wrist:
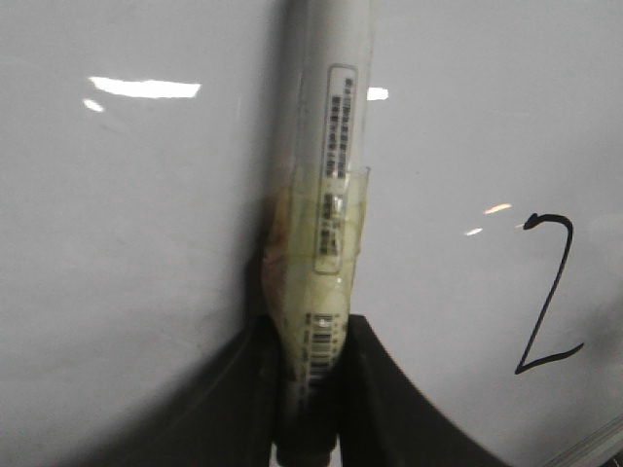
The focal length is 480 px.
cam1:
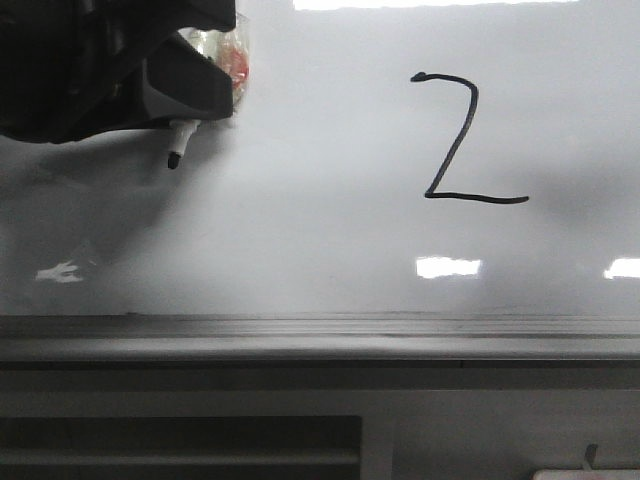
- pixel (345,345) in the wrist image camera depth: 98 mm
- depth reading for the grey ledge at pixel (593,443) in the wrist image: 259 mm
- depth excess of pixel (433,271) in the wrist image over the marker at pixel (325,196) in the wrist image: 55 mm
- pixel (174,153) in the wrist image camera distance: 95 mm
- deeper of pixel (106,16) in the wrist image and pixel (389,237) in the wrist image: pixel (389,237) in the wrist image
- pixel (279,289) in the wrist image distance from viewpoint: 99 mm
